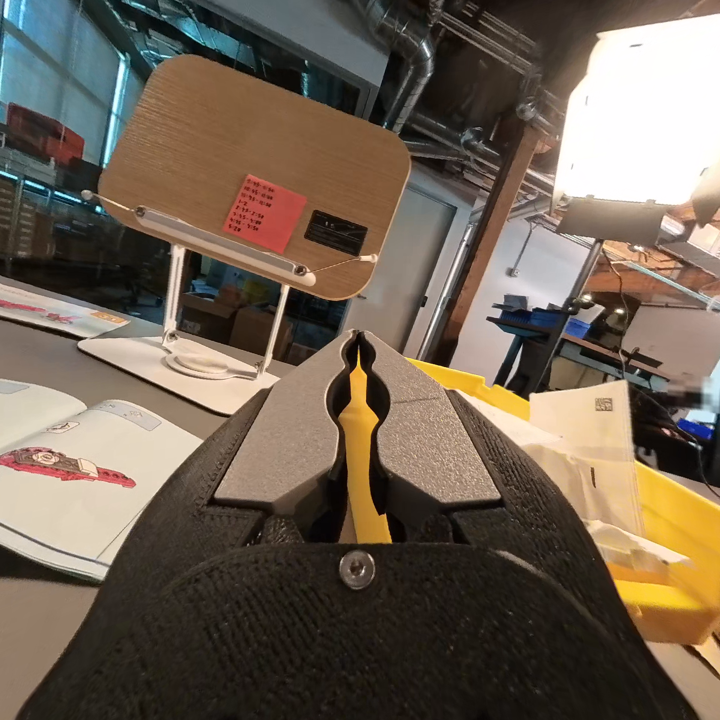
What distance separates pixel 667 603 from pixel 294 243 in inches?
16.58

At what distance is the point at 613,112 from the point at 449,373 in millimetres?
515

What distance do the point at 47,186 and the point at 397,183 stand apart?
161.07 inches

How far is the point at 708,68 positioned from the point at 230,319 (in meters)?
2.952

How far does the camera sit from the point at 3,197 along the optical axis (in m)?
2.560

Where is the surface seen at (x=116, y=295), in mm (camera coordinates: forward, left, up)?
(3308, 2668, 708)

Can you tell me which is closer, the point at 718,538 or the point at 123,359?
the point at 718,538

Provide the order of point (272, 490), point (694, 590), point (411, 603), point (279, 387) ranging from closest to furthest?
point (411, 603), point (272, 490), point (279, 387), point (694, 590)

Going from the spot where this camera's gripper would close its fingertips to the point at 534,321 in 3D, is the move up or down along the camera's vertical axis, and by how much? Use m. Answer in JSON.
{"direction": "up", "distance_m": 0.256}

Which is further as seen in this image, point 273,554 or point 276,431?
point 276,431

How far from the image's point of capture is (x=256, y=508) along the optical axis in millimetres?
64

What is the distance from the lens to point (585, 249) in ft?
16.361

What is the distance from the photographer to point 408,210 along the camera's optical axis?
390.9 centimetres

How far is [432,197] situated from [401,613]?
175.75 inches

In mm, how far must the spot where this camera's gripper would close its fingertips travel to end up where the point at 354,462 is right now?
141

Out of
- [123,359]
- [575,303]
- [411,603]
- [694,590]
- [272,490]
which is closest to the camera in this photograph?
[411,603]

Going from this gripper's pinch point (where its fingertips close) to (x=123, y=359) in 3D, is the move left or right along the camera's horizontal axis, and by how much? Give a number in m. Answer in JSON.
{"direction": "left", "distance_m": 0.270}

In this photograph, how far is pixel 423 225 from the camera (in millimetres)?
3983

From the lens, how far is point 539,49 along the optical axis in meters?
2.241

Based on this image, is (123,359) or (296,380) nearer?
(296,380)

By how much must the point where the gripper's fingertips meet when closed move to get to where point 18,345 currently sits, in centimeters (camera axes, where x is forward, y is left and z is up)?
(15.0, 34.3, 0.1)

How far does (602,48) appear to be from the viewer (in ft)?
1.442

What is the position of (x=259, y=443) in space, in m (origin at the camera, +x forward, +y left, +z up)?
(0.078, 0.026, -0.022)

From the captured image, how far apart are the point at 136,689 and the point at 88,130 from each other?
5993 millimetres

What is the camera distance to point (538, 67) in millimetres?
2225

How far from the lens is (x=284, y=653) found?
0.042 m

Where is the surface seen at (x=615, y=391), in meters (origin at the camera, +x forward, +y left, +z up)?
(0.237, -0.200, -0.025)
